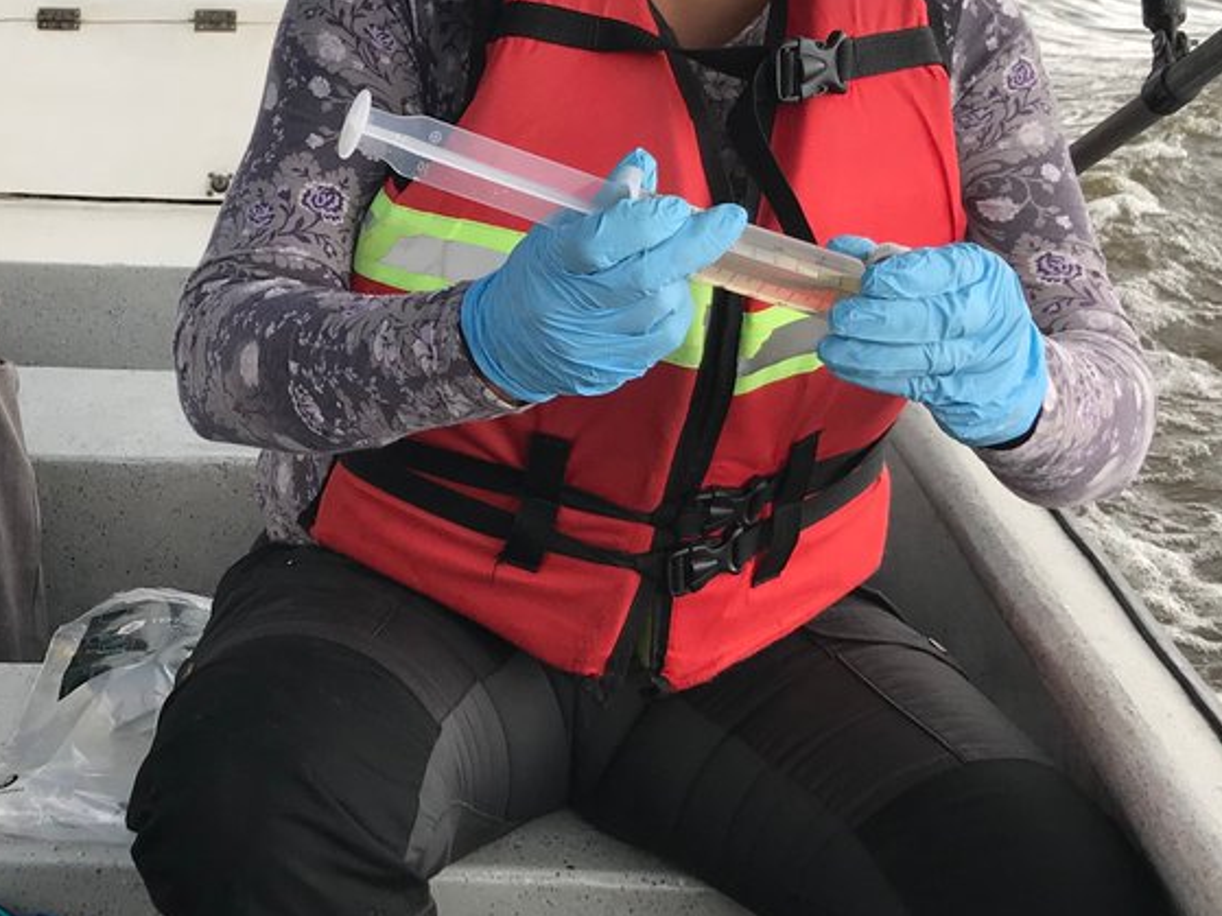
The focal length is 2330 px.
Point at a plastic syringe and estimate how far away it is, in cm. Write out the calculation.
Location: (580, 189)
Opposite edges: (344, 125), (853, 289)
Span in the image = √((853 - 344)² + (289 - 125)²) = 535 px
Physical span ≈ 29.1 cm
Distance = focal length × physical span / span in the image = 2330 × 29.1 / 535 = 126.7 cm
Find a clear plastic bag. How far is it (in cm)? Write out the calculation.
Location: (92, 720)
Opposite edges: (18, 834), (171, 589)
Span in the image = √((171 - 18)² + (834 - 589)²) = 289 px
Physical span ≈ 19.4 cm
Distance = focal length × physical span / span in the image = 2330 × 19.4 / 289 = 156.4 cm
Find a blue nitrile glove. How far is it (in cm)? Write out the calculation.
Location: (595, 291)
Opposite edges: (486, 372), (735, 204)
Span in the image = √((735 - 486)² + (372 - 204)²) = 300 px
Physical span ≈ 15.5 cm
Distance = focal length × physical span / span in the image = 2330 × 15.5 / 300 = 120.4 cm
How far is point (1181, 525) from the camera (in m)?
4.064
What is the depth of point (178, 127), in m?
3.014
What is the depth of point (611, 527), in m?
1.404
